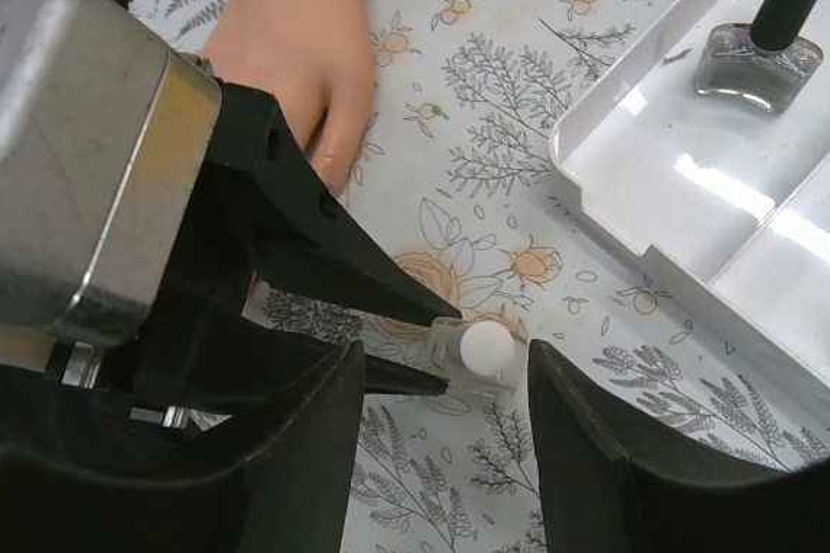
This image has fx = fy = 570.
How far does the hand need to go straight ahead to be even with the white cap? I need it in mm. -> 10 millimeters or so.
Current distance from fingertips to the small polish bottle at (759, 63)? I need it in mm. -> The gap is 167 millimeters.
Identify whether the white cap is left or right of the gripper in the image. -> Right, no doubt.
